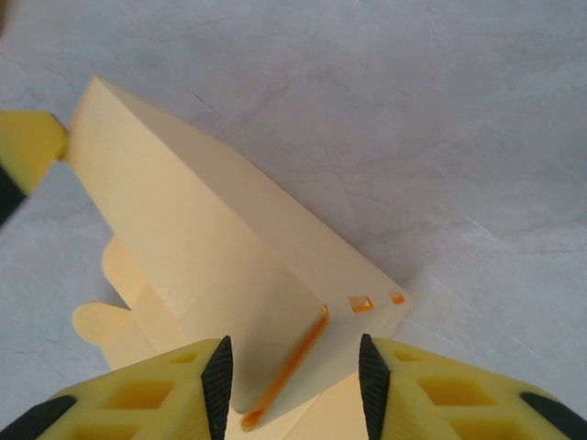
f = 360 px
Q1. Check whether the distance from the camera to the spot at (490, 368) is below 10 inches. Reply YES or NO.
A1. YES

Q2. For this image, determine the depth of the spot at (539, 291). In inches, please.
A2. 6.6 inches

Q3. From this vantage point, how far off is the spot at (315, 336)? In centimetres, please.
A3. 10.1 centimetres

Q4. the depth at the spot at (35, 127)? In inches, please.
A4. 5.8 inches

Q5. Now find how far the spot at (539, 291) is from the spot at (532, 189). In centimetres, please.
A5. 4.9 centimetres

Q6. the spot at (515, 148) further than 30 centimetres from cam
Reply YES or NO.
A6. NO

